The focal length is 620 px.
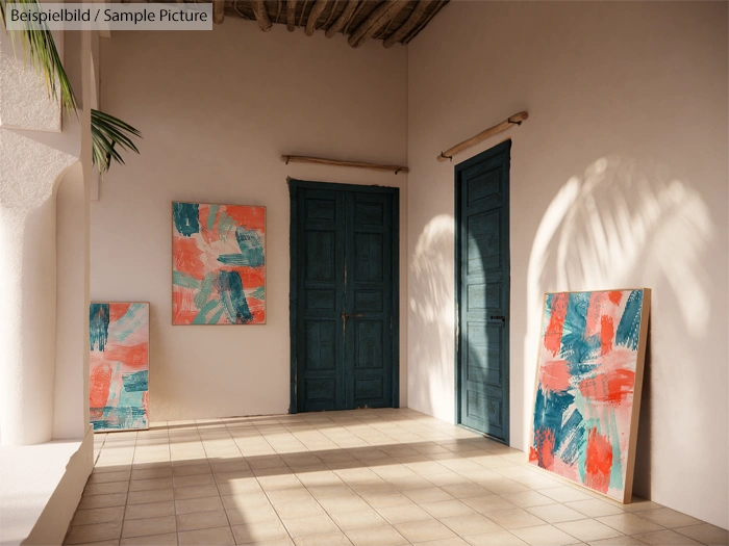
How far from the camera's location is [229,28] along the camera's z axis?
722 cm

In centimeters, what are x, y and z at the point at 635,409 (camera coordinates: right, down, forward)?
(172, 87, 395)

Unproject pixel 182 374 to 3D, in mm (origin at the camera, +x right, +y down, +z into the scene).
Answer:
(-2002, 1124, 6844)

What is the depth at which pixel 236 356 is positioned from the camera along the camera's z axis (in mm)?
7059

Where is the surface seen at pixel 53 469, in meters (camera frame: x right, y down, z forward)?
(-1.67, 1.06, 3.35)

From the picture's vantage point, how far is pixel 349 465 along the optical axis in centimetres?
496

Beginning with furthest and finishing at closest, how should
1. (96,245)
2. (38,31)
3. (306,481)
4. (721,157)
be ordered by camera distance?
(96,245)
(306,481)
(721,157)
(38,31)

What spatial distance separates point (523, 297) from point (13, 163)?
13.1 ft

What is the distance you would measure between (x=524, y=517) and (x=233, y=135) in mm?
5215

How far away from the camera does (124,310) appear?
6512 mm

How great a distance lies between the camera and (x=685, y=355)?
12.4 ft

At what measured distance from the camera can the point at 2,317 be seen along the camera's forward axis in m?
3.79

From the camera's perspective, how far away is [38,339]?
388 centimetres

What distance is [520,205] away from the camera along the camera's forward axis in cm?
549

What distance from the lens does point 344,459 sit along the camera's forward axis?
5.15 meters

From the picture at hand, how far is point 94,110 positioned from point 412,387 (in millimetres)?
4749

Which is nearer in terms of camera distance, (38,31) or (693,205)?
(38,31)

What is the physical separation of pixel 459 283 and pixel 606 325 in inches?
93.0

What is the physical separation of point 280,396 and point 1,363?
147 inches

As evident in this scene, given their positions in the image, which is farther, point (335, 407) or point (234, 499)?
point (335, 407)

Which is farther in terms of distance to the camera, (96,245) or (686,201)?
(96,245)

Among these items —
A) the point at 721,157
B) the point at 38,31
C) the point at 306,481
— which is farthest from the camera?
the point at 306,481

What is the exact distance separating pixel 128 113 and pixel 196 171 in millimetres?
922
